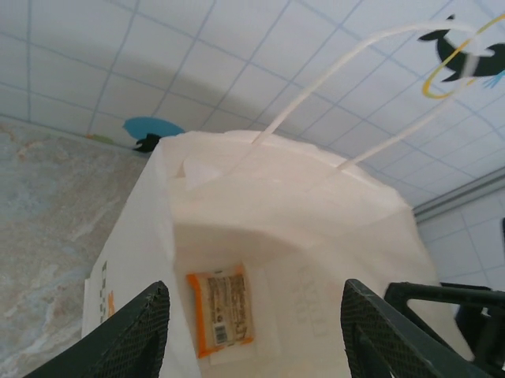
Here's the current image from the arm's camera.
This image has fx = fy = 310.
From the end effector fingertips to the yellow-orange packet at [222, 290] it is 0.303 m.
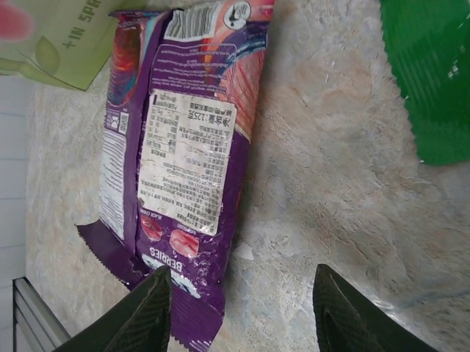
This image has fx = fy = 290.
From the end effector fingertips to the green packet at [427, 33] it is 0.094 m.
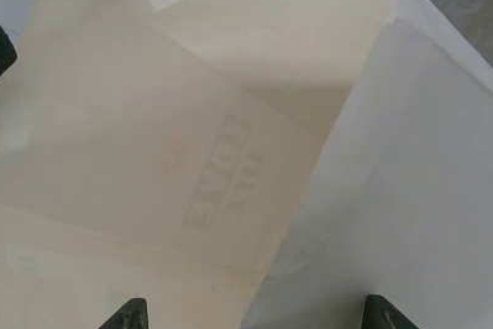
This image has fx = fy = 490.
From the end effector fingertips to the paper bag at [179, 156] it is 0.169 m.
